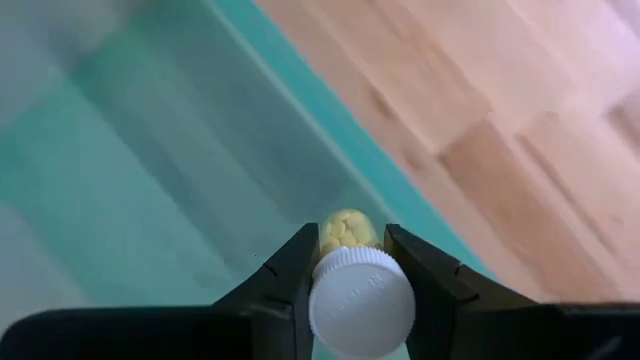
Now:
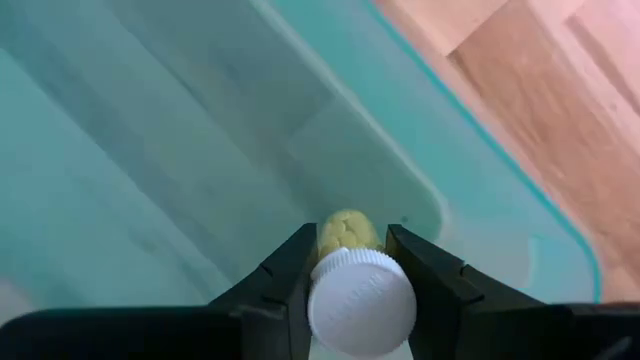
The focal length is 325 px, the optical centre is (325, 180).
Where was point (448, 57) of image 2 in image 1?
[436, 158]
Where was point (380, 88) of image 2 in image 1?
[387, 177]
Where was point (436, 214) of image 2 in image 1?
hidden
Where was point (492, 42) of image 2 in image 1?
[467, 149]
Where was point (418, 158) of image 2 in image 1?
[413, 229]
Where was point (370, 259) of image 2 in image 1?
moved
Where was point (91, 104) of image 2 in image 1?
[173, 178]
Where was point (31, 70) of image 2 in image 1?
[132, 152]
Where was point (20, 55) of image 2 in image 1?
[126, 141]
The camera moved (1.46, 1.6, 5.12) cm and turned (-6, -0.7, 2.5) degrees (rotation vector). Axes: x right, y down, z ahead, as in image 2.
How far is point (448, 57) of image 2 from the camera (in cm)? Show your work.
In image 1: (436, 158)
Lens distortion: small
With the camera's turn undone = (436, 158) rotated by (6, 0.7, -2.5) degrees = (440, 118)
Parallax in y = 118 - 57 = 61 px
Pixels from centre = 118 - 180 = -62 px
Depth = (focal length * move down - pixels from centre * move ahead) / parallax = (325 * 1.6 - (-62) * 5.12) / 61 = (520 - (-317.44)) / 61 = 837.44 / 61 = 13.7 cm
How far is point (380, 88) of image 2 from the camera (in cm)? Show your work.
In image 1: (387, 177)
Lens distortion: small
With the camera's turn undone = (387, 177) rotated by (6, 0.7, -2.5) degrees = (391, 140)
Parallax in y = 140 - 88 = 52 px
Pixels from centre = 140 - 180 = -40 px
Depth = (focal length * move down - pixels from centre * move ahead) / parallax = (325 * 1.6 - (-40) * 5.12) / 52 = (520 - (-204.8)) / 52 = 724.8 / 52 = 13.9 cm
